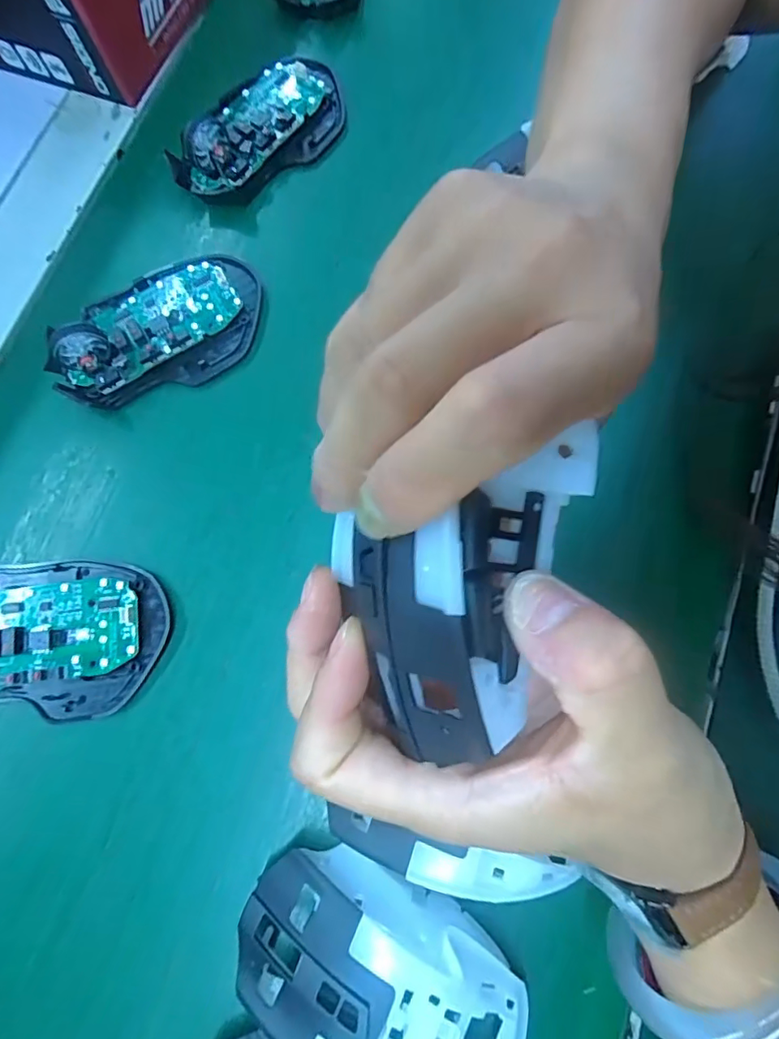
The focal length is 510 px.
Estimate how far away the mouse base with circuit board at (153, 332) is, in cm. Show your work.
Edge pixels: (56, 389), (262, 287)
Physical size ≈ 12.4 cm
Size in the image = √((262 − 56)² + (389 − 287)²) = 230 px
Distance from the camera = focal length × physical size / size in the image = 510 × 12.4 / 230 = 27.5 cm
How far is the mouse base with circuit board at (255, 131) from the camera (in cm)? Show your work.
Edge pixels: (180, 188), (336, 81)
Physical size ≈ 11.2 cm
Size in the image = √((336 − 180)² + (188 − 81)²) = 189 px
Distance from the camera = focal length × physical size / size in the image = 510 × 11.2 / 189 = 30.2 cm
